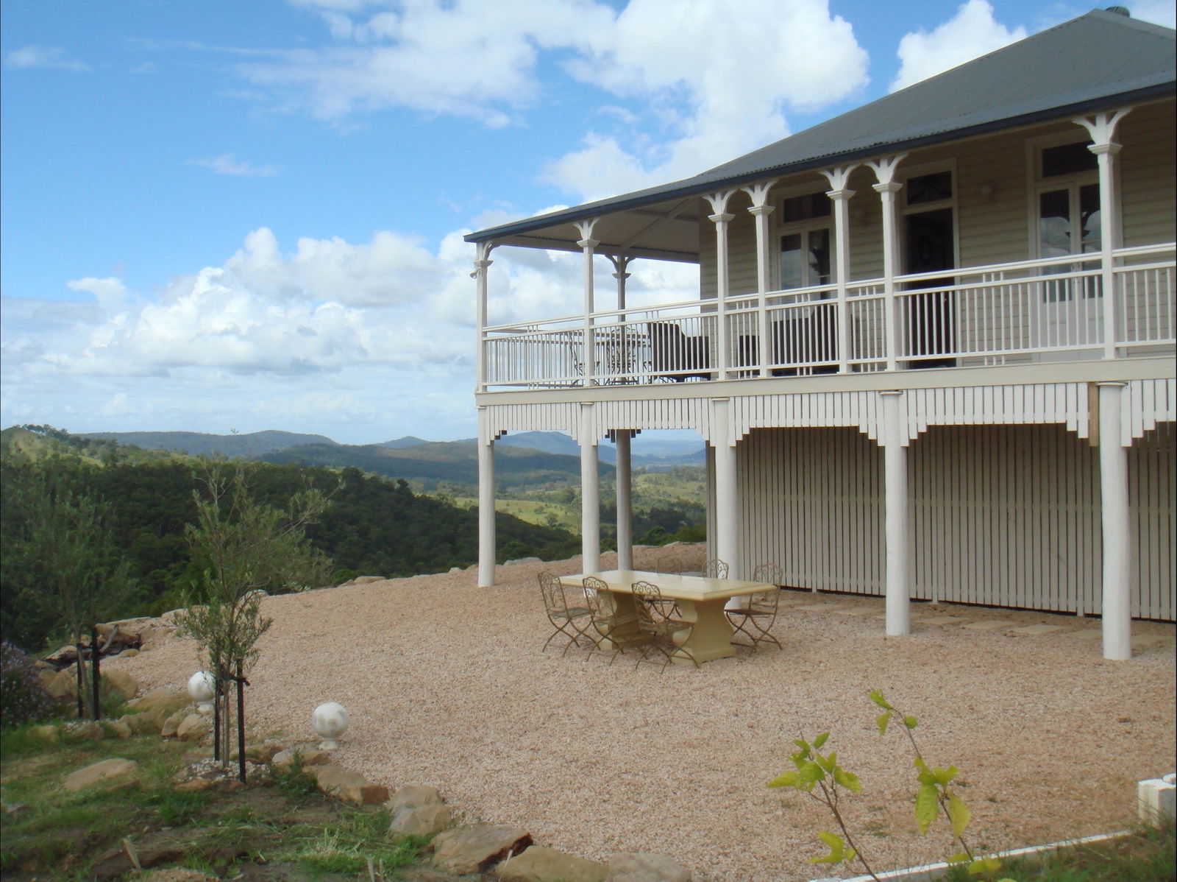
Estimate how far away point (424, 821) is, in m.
6.25
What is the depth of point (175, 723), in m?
8.89
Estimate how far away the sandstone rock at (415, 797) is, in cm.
662.9
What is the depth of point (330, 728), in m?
7.96
